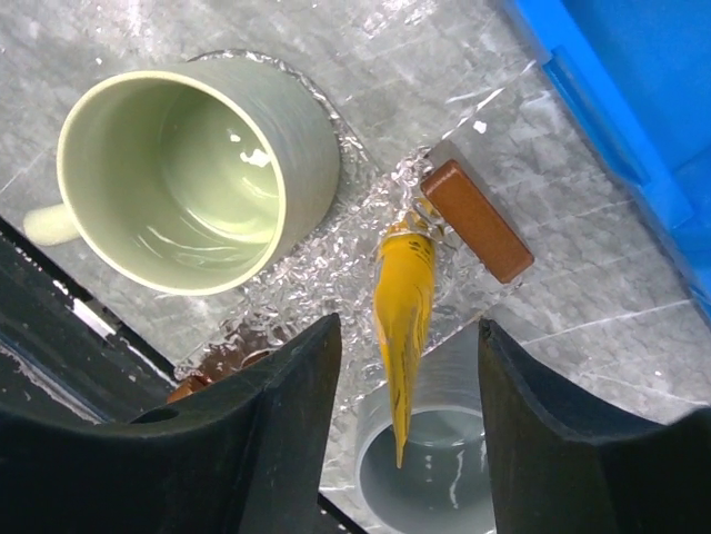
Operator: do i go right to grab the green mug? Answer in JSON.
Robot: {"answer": false}
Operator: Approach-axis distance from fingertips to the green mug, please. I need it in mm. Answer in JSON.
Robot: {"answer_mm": 132}
